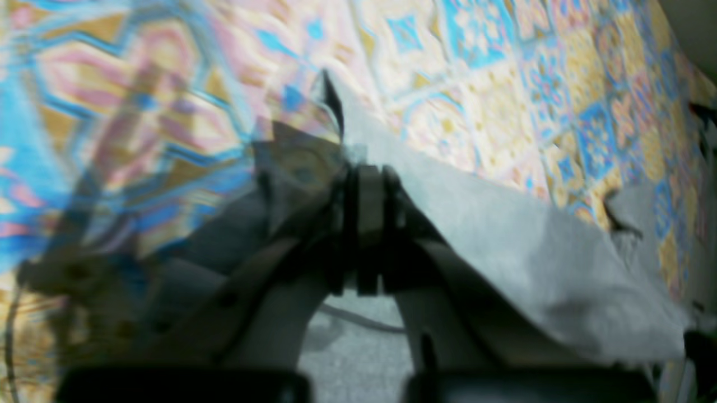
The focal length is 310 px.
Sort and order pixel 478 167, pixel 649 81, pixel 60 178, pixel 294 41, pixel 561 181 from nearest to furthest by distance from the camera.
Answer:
1. pixel 60 178
2. pixel 294 41
3. pixel 478 167
4. pixel 561 181
5. pixel 649 81

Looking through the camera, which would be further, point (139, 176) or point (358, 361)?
point (358, 361)

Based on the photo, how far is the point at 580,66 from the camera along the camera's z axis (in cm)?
37.1

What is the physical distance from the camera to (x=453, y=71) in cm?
25.5

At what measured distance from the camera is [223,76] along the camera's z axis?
0.538 feet

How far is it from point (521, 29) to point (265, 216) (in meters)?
0.31

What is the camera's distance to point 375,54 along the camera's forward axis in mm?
215

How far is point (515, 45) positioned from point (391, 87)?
167 mm

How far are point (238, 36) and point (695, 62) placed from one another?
93.2 cm

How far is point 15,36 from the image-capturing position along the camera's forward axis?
0.410 feet

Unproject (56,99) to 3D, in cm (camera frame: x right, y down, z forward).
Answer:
(-13.5, -4.6, 13.1)

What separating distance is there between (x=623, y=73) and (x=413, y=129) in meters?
0.42

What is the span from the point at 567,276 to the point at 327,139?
30.8 centimetres

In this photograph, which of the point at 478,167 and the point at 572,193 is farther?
the point at 572,193

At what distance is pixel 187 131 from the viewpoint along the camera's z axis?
0.15 meters

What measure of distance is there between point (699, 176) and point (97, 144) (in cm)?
95.0

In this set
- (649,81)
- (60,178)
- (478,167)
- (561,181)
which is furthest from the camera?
(649,81)

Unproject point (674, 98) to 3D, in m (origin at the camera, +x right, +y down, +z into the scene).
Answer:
(0.570, -0.197, 0.549)

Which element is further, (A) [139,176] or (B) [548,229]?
(B) [548,229]

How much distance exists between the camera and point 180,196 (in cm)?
15.3

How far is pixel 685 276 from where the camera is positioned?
572 mm

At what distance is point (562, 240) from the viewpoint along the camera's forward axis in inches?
12.87

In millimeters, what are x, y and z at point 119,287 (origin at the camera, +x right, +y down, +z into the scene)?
(-114, 39, 140)
